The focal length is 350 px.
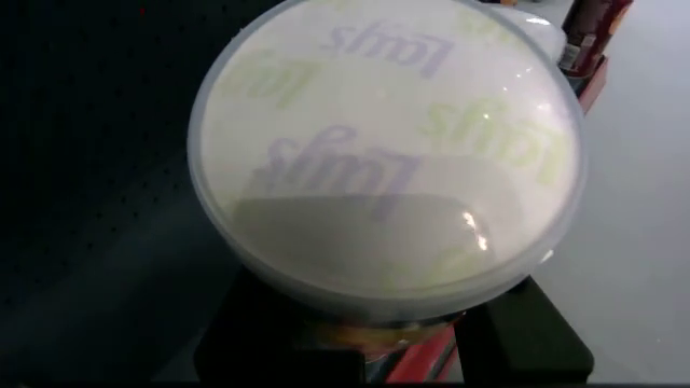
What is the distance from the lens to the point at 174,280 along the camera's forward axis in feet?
1.09

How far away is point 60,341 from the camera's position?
297 millimetres

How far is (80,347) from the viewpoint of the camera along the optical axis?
29.6 cm

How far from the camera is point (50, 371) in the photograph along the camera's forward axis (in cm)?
28.5

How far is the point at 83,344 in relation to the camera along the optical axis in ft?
0.97

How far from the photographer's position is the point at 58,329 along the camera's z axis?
0.30 m

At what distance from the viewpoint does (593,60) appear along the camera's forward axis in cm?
49.3

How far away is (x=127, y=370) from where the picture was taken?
0.944 feet

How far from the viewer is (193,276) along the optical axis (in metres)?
0.34
